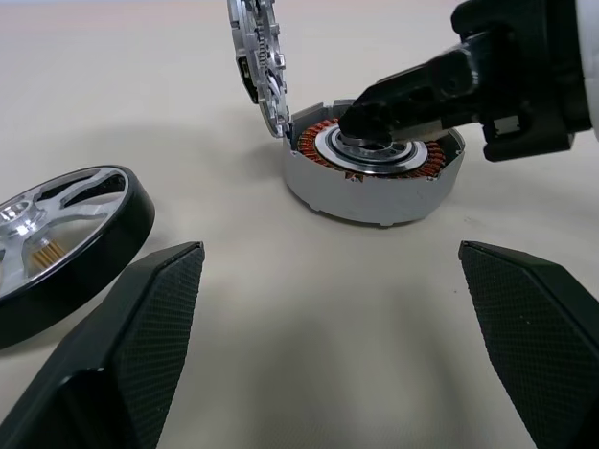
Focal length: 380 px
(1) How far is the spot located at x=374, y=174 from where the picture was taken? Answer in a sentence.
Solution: The distance between the lens and the spot located at x=374, y=174 is 17.3 centimeters.
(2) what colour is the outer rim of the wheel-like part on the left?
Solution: the outer rim is black.
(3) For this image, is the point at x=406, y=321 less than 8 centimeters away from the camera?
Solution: nope
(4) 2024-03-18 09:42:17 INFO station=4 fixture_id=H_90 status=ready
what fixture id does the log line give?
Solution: the fixture id is H_90.
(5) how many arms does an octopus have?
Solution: an octopus has eight arms.
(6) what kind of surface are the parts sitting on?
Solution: they're on a plain, smooth, light-coloured surface.
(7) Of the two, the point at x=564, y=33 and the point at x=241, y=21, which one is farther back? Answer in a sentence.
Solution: In this photo, of the point at x=564, y=33 and the point at x=241, y=21, the more distant one is the point at x=241, y=21.
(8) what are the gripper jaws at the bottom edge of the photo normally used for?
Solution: they're used for grabbing and holding objects.
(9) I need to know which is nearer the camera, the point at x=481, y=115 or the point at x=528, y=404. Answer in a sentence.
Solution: Measured from the camera, the closer of the point at x=481, y=115 and the point at x=528, y=404 is the point at x=528, y=404.
